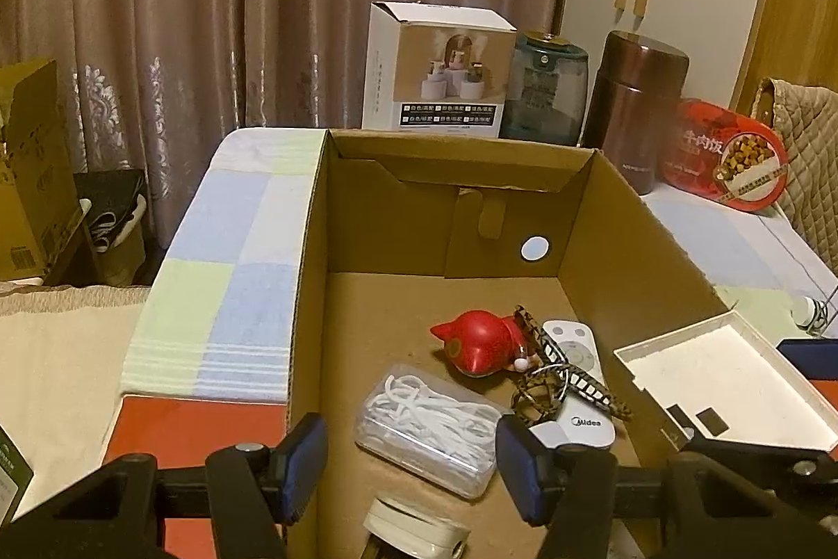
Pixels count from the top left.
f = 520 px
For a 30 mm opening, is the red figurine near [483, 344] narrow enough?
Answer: no
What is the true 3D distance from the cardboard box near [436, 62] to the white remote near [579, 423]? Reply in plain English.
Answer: They're about 379 mm apart.
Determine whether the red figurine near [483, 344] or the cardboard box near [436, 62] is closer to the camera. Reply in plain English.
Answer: The red figurine, it seems.
